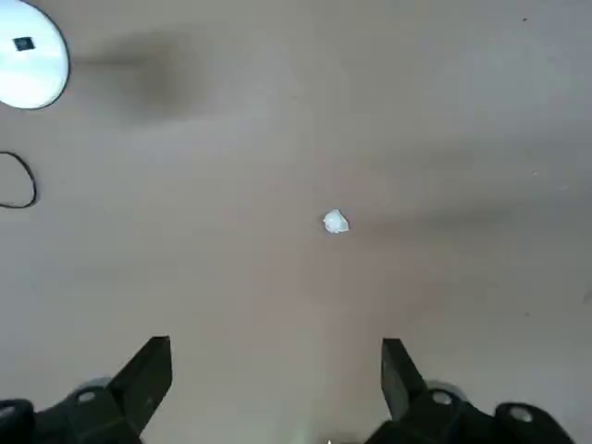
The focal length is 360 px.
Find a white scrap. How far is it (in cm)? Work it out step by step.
Position in the image: (337, 223)
Opposite edges: (331, 211), (339, 232)
Apparent size = √((339 − 331)² + (232 − 211)²) = 22 px
Actual size ≈ 3.4 cm
Distance = focal length × actual size ÷ apparent size = 360 × 3.4 ÷ 22 = 55.6 cm
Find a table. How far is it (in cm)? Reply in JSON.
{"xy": [443, 139], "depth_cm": 48.1}
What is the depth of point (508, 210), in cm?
49.8
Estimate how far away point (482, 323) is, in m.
0.55
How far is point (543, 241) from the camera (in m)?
0.51
